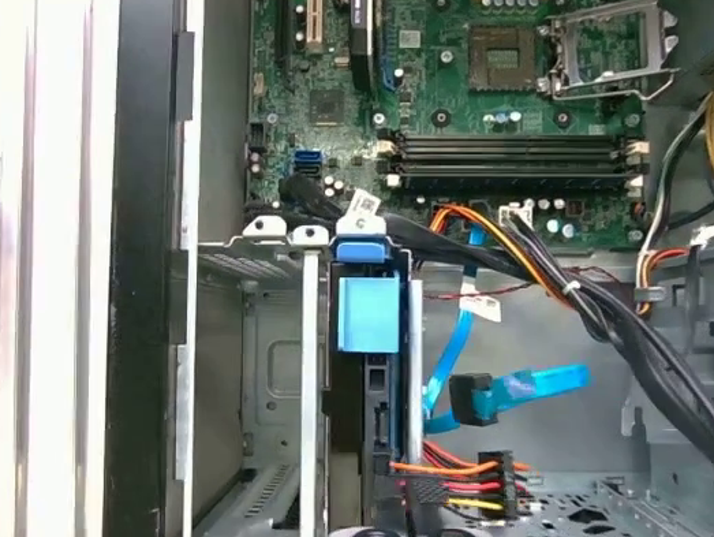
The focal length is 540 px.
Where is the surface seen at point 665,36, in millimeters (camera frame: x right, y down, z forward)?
(180, -135, 315)

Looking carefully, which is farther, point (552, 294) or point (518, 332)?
point (518, 332)

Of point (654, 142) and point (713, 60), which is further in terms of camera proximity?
point (654, 142)

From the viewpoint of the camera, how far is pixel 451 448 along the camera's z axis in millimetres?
336

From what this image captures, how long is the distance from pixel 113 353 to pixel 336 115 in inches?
8.55

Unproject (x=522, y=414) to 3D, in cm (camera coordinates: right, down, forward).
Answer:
(10.5, 9.2, 33.6)

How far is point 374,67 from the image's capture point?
30.5cm

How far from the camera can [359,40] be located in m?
0.278

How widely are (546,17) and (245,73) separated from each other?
0.627 ft

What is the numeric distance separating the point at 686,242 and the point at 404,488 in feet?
0.902

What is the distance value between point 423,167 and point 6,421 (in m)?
0.316

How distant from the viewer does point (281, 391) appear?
34.0cm

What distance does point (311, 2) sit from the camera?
33.7 centimetres

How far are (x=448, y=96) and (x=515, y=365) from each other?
17.4 cm

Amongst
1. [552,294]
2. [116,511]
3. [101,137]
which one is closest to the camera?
[116,511]

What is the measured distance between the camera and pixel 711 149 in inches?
12.06

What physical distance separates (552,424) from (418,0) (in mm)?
281

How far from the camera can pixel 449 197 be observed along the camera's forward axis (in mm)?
329

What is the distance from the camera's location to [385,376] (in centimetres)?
19.2

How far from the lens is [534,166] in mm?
328

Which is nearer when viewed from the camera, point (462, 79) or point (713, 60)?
point (713, 60)

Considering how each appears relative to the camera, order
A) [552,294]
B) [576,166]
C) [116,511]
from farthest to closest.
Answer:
[576,166] → [552,294] → [116,511]

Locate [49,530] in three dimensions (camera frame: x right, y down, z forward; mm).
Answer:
(-199, 170, 344)
